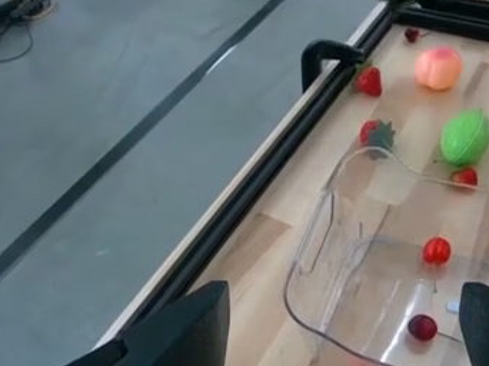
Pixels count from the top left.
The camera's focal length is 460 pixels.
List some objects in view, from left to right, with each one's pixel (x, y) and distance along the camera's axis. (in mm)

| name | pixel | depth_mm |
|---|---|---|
| red strawberry | [368, 77] | 570 |
| red and green toy | [373, 133] | 507 |
| small red tomato | [422, 328] | 375 |
| small red tomato | [438, 250] | 414 |
| peach | [439, 69] | 553 |
| red strawberry | [468, 176] | 473 |

